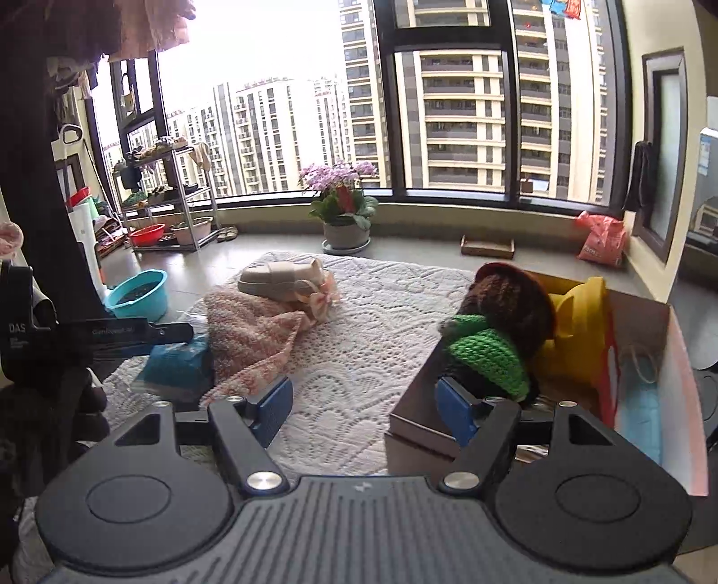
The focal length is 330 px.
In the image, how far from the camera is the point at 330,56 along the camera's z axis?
1.619m

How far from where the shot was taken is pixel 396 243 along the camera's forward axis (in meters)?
1.882

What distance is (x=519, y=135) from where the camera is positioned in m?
1.522

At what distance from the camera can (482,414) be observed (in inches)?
3.56

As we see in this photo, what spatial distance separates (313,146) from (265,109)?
0.454 meters

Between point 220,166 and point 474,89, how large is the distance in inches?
75.07

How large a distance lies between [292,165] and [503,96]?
1.428m

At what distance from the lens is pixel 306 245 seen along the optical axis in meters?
1.987

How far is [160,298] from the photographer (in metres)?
1.418

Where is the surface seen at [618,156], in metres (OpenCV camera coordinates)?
(1.395, -0.799, 1.319)

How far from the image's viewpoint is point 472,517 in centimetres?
4.5

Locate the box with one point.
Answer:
[673,360]

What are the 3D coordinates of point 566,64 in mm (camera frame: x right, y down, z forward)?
(1080, -1271, 1202)

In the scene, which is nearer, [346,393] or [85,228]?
[346,393]

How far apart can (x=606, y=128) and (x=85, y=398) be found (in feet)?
7.210

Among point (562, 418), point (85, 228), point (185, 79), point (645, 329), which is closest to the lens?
point (562, 418)

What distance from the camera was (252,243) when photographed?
84.87 inches
